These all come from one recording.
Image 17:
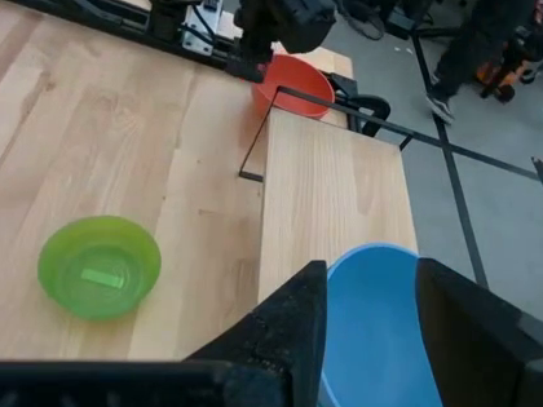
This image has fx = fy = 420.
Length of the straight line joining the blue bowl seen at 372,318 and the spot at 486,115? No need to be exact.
Around 2889 millimetres
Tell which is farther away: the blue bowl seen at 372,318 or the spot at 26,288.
The spot at 26,288
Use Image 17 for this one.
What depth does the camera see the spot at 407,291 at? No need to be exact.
Around 351 millimetres
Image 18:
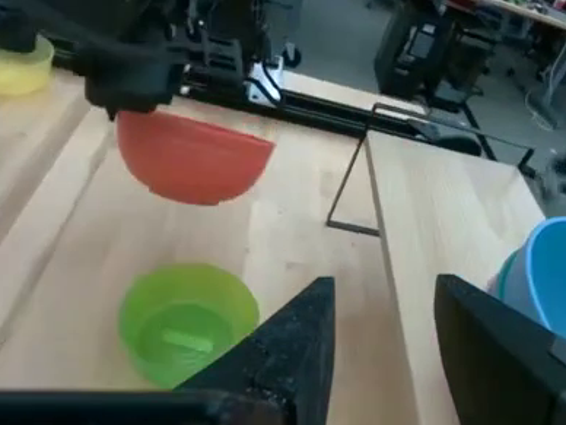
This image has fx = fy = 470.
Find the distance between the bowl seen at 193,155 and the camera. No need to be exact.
Around 399 millimetres
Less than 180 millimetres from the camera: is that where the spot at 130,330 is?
No
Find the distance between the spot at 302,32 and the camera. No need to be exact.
Around 3346 millimetres
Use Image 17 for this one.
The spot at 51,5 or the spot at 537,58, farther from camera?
The spot at 537,58
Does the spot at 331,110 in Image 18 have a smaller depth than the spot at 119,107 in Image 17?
No
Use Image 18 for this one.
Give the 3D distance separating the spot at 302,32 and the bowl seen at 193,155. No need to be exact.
Around 3195 millimetres
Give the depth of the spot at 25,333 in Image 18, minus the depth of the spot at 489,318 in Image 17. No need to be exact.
354 millimetres
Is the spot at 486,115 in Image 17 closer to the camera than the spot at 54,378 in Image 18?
No
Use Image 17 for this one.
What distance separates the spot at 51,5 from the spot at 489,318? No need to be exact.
Around 811 millimetres
